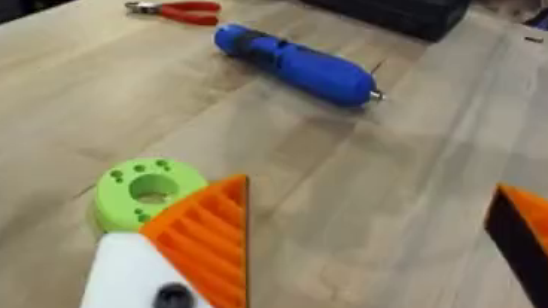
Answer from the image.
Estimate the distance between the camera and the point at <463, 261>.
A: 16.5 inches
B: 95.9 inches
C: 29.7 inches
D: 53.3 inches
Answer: A: 16.5 inches
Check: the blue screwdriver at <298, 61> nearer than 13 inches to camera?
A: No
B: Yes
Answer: A: No
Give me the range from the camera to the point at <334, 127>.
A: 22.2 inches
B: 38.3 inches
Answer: A: 22.2 inches
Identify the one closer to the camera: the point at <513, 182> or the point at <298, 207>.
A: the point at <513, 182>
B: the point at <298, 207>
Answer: B: the point at <298, 207>
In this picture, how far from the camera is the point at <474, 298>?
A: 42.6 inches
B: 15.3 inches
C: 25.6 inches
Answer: B: 15.3 inches
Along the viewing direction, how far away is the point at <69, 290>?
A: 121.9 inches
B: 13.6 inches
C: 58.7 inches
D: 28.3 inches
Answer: B: 13.6 inches
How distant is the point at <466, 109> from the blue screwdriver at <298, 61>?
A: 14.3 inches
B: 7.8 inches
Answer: B: 7.8 inches
